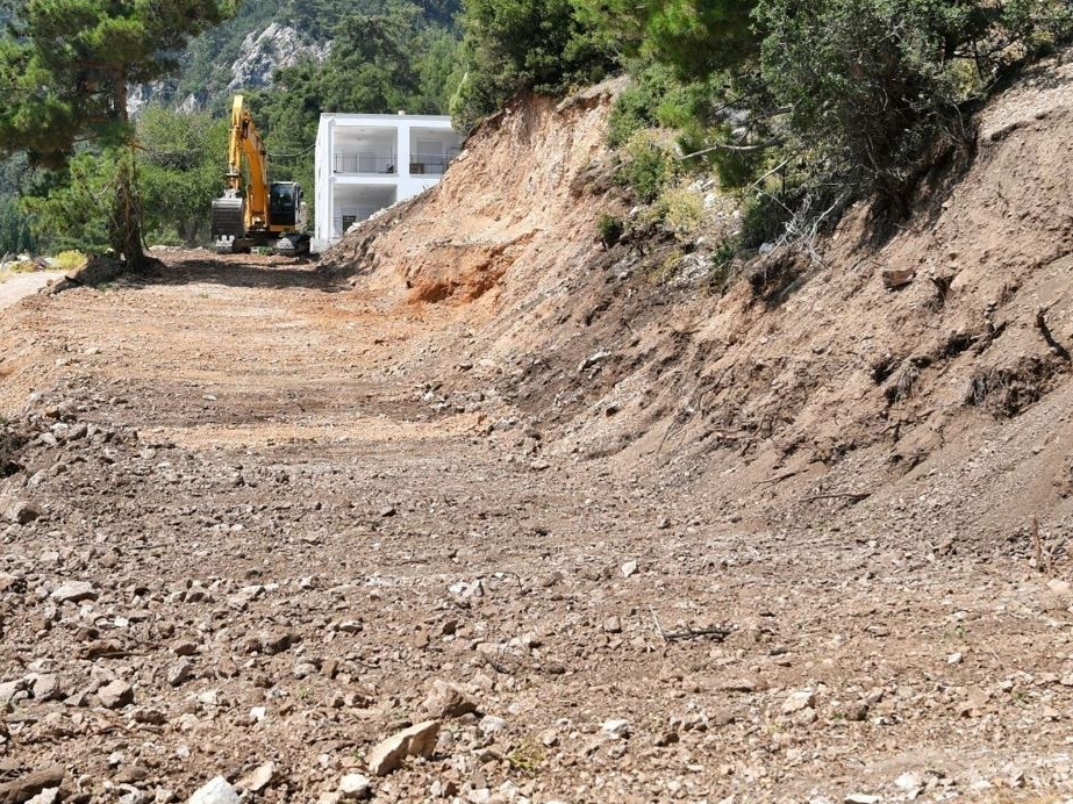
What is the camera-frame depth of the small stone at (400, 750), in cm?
386.5
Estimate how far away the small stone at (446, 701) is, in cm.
421.9
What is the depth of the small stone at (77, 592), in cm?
578.9
